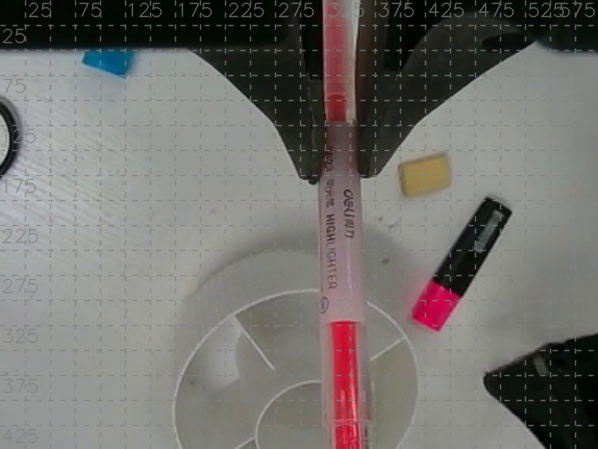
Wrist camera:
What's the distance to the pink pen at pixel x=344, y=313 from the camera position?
122 mm.
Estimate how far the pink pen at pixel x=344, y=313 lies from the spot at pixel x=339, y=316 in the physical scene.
1 mm.
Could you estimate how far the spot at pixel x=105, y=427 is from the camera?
448 mm.
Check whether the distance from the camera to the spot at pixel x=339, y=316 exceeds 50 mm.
Yes.
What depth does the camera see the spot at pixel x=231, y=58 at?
79 mm.
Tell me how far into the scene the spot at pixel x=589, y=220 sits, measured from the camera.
477 mm.
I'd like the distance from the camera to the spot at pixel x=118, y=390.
441 mm.
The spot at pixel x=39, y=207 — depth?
394 mm.
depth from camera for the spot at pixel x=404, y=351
376 mm.
